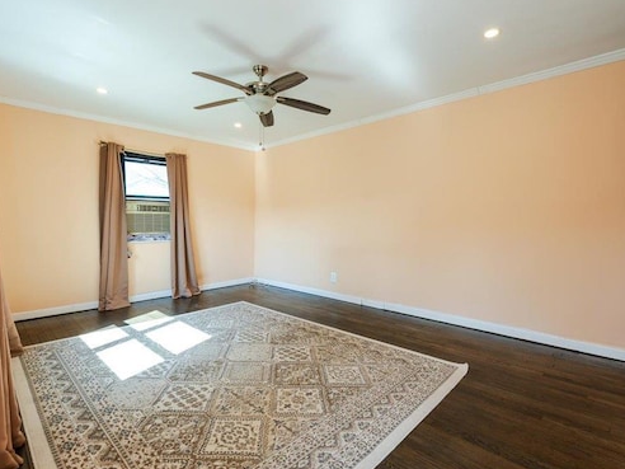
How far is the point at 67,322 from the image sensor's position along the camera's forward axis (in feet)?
12.9

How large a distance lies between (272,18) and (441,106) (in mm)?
2357

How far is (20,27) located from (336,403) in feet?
11.7

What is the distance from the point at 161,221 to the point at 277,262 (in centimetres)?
206

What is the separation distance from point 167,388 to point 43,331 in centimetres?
226

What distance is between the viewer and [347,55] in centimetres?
274

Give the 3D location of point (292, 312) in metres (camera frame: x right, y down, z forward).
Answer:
(-0.25, 1.02, 4.30)

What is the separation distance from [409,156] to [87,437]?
3962 millimetres

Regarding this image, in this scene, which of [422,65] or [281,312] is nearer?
[422,65]

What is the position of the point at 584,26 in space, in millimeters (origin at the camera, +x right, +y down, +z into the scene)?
(2055, -1573, 2309)

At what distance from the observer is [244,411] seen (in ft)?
6.89

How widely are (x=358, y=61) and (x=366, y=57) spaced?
0.09 m

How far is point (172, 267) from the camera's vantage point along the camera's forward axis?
5110 mm

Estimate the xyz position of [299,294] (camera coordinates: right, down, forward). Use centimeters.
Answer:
(-21, 97, 535)

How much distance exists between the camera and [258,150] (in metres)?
6.23

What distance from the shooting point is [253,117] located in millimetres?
4439

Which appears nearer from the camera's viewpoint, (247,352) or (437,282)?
(247,352)

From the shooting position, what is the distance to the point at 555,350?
299 centimetres

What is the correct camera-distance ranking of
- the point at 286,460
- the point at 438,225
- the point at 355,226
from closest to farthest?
1. the point at 286,460
2. the point at 438,225
3. the point at 355,226

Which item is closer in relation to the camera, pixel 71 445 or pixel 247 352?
pixel 71 445

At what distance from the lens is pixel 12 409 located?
180 centimetres

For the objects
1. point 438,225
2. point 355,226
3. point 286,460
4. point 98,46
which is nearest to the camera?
point 286,460

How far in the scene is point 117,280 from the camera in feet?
15.0
